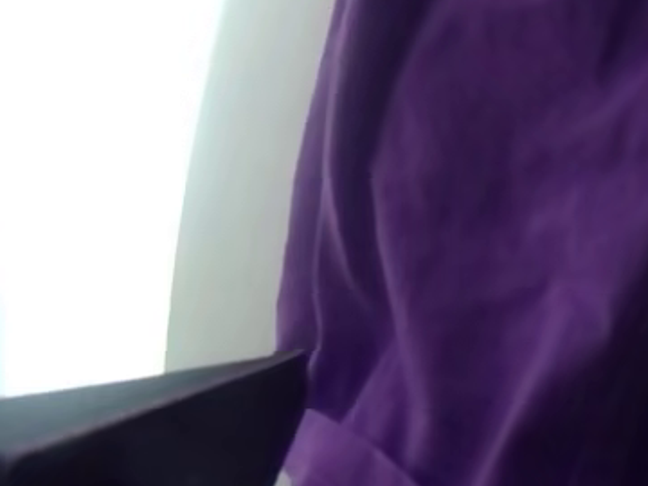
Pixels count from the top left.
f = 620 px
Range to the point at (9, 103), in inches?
18.5
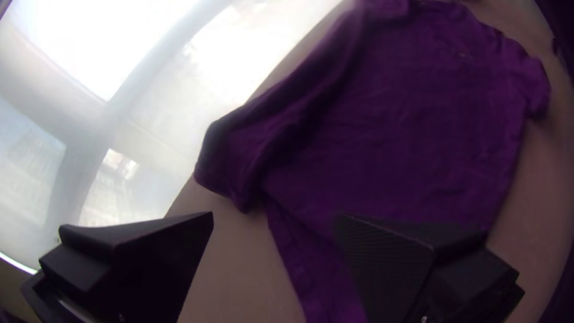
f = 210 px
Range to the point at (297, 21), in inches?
18.7
